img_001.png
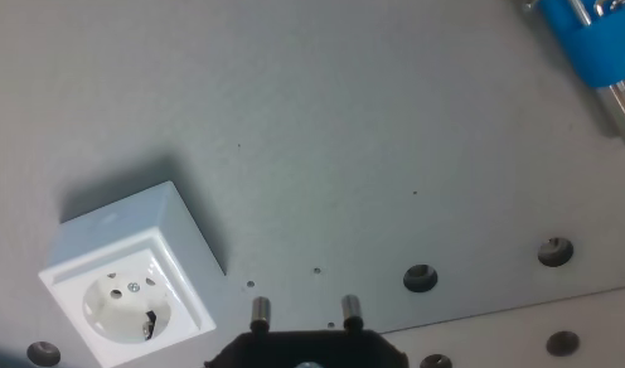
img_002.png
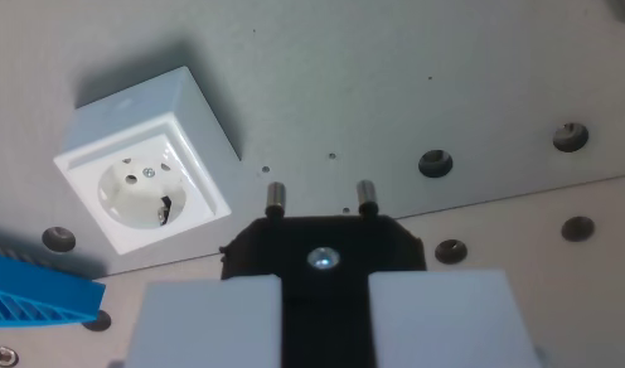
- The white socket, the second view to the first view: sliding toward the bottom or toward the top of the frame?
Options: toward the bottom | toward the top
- toward the bottom
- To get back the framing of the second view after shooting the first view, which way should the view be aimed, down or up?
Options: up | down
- down
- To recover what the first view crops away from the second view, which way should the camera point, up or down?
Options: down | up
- down
